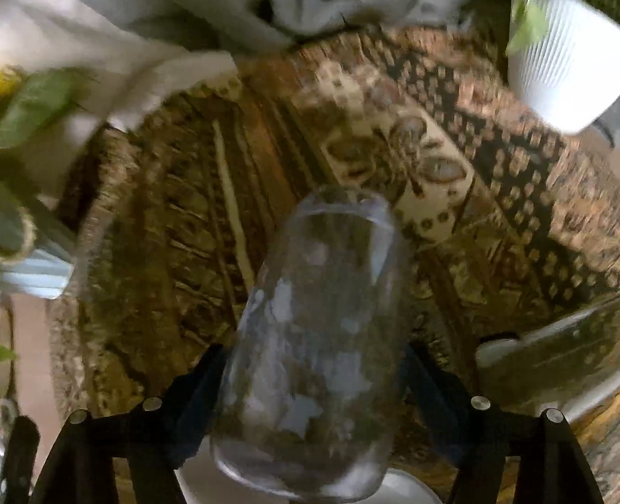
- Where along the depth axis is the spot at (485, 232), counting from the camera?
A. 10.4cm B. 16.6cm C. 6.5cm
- B. 16.6cm
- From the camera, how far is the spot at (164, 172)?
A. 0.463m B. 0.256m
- B. 0.256m
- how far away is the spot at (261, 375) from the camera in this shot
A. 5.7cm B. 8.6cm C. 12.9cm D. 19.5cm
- B. 8.6cm
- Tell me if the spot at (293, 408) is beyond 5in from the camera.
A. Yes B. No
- B. No
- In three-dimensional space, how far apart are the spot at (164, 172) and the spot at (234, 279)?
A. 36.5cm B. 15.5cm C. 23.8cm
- B. 15.5cm
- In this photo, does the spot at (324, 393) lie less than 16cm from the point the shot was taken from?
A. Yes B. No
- A. Yes
